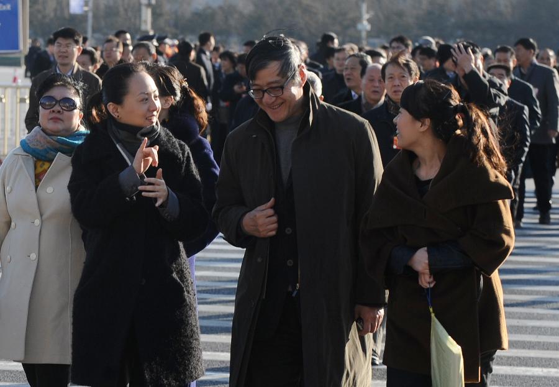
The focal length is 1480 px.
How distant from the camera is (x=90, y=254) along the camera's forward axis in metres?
6.39

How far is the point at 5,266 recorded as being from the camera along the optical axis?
276 inches

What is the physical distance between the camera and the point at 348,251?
6073mm

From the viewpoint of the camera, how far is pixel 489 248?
18.7 ft

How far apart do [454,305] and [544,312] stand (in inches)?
261

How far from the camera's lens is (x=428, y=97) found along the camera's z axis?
19.4ft

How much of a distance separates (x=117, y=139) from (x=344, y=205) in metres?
1.11

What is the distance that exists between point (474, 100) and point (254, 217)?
20.0 feet

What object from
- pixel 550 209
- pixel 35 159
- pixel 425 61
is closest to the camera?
pixel 35 159

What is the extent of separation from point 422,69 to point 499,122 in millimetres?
10544

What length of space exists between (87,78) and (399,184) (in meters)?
8.91

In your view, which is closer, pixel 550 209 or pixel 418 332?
pixel 418 332

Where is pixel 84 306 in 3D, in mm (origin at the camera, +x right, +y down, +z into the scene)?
(-832, 483, 6310)

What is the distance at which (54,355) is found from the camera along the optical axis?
6.87m

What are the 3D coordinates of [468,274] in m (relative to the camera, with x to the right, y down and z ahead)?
(0.75, 0.32, 5.84)

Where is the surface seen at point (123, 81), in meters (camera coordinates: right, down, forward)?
(-0.68, -0.49, 6.46)

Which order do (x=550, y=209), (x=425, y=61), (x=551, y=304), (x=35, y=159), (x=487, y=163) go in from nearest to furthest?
(x=487, y=163) → (x=35, y=159) → (x=551, y=304) → (x=550, y=209) → (x=425, y=61)

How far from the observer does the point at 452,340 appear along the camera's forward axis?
5.61 metres

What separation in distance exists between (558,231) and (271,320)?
41.6 feet

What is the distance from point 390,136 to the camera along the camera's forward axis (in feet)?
34.0

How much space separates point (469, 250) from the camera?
18.7 feet

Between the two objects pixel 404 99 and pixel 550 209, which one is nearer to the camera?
pixel 404 99

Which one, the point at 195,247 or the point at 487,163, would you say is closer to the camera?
the point at 487,163
